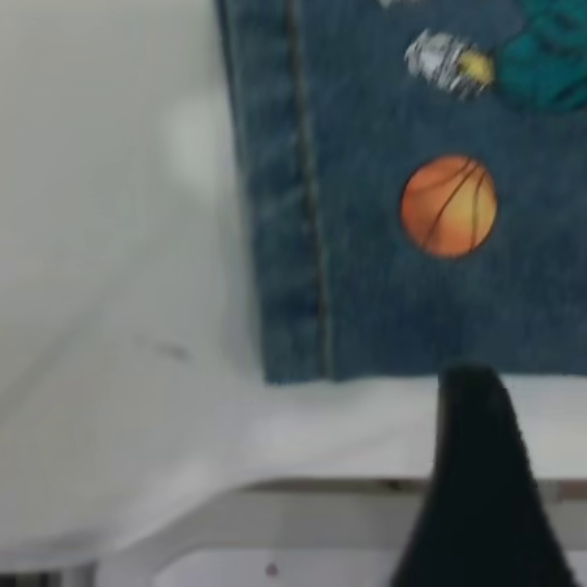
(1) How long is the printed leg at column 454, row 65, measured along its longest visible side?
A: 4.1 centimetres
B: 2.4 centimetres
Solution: B: 2.4 centimetres
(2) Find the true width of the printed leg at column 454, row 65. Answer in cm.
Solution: 1.4 centimetres
